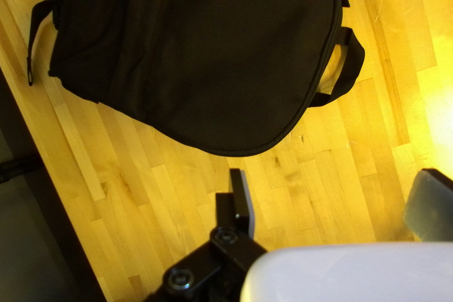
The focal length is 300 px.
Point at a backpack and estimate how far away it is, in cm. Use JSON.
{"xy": [206, 66], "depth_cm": 37.9}
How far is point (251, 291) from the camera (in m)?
0.073
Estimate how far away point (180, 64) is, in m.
0.384
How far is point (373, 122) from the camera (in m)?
0.462
